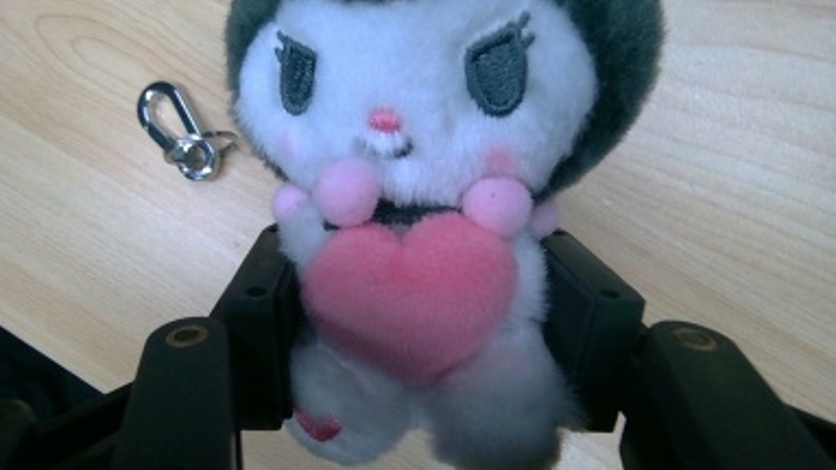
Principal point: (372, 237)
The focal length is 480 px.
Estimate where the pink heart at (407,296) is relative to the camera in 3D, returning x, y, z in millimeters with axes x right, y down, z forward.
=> 5, 9, 74
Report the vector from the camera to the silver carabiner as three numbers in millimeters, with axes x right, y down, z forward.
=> -74, -36, 198
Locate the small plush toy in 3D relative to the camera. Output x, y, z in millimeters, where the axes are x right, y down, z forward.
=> 10, -22, 70
